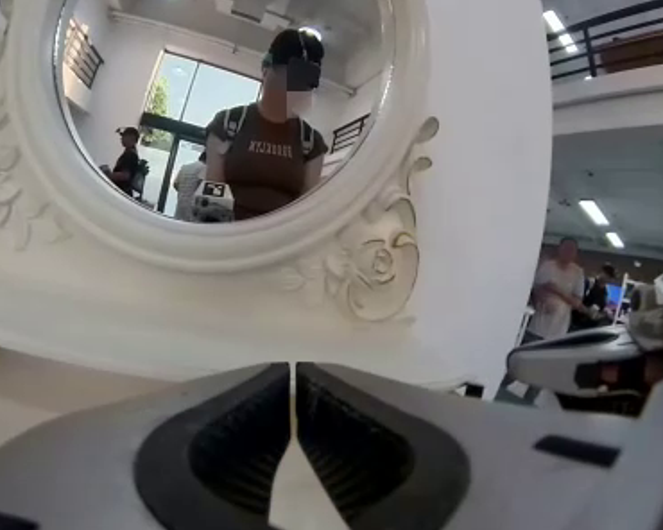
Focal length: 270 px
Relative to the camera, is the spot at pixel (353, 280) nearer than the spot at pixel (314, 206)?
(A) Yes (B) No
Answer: B
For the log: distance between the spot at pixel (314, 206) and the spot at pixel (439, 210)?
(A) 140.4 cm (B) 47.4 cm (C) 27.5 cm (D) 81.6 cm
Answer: C
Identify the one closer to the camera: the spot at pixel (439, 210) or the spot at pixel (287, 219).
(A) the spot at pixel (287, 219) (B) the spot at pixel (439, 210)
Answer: A
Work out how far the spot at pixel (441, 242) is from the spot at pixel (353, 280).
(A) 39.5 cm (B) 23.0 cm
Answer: B
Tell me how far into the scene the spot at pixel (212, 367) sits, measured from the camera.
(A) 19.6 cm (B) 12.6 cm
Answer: A
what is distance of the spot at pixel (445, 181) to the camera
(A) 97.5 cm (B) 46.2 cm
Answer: B
